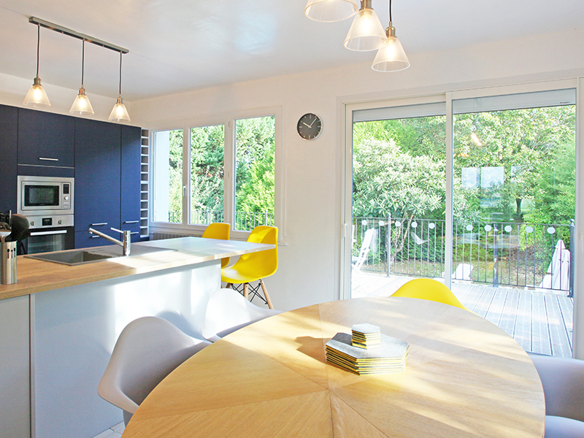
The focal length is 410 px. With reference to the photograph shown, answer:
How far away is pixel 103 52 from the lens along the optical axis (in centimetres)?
349

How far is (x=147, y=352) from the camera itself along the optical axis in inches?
56.3

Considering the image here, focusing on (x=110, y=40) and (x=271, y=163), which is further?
(x=271, y=163)

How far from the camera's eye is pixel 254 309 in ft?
7.20

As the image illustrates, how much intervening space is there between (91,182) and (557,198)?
4.46m

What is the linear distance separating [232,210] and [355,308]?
2860mm

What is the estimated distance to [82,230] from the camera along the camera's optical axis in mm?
4385

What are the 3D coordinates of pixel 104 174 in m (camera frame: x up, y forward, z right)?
(0.52, 4.59, -2.20)

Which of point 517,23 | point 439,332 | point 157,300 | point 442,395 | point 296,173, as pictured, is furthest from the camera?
point 296,173

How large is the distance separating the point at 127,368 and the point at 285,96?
11.4 ft

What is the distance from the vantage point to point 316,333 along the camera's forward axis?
63.7 inches

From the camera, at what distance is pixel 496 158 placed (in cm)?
344

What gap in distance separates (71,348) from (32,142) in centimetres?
283

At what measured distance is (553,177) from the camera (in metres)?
3.28

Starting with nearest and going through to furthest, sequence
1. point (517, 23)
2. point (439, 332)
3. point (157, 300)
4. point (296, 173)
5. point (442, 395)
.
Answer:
point (442, 395), point (439, 332), point (157, 300), point (517, 23), point (296, 173)

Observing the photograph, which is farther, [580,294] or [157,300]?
[580,294]

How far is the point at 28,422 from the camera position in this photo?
1.71 m

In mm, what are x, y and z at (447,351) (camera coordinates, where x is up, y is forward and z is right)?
(-473, 1498, 551)

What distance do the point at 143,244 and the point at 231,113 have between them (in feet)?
6.97

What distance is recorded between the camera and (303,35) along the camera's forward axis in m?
3.16

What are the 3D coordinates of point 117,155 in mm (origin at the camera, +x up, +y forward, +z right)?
(762, 4756, -2116)

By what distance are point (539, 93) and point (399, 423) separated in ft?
10.5
